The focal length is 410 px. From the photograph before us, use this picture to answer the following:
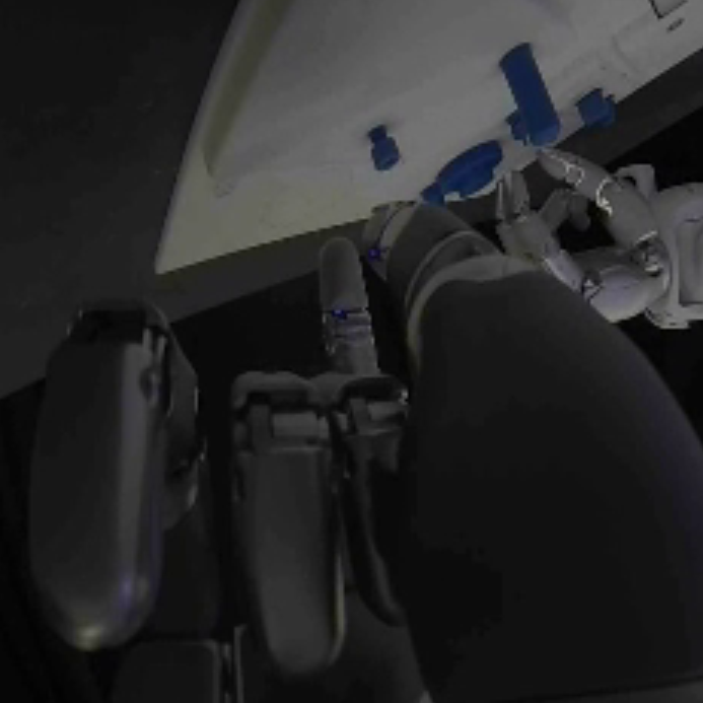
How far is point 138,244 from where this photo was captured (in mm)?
193

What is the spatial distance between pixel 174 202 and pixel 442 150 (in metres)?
0.172

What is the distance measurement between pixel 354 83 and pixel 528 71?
7.8cm

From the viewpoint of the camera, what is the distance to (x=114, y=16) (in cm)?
8.5

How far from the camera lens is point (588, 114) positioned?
0.243 meters

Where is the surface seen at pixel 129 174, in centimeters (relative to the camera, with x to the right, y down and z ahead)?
(-8.8, -5.3, 14.4)

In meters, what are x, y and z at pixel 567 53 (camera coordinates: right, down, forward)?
(0.119, -0.140, 0.187)

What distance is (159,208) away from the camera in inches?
6.92

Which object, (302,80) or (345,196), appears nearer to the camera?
(302,80)

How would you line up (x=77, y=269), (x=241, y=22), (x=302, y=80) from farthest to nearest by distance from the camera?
(x=77, y=269) > (x=302, y=80) > (x=241, y=22)

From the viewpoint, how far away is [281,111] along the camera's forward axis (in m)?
0.127

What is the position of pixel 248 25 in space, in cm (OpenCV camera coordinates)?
(-3.1, -6.9, 9.7)

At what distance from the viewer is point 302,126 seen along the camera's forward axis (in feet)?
0.473

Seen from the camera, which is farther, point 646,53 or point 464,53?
point 646,53

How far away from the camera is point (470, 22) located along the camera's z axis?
122 mm

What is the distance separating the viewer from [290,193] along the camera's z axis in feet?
0.698

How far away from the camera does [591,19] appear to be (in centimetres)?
16.0

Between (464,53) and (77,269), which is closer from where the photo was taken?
(464,53)

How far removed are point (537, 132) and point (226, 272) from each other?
0.230m

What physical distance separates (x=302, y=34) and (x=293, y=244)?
0.750 feet

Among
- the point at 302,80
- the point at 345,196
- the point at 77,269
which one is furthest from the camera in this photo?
the point at 345,196

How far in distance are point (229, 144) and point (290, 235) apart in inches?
6.49

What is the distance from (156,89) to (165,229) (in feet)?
0.259
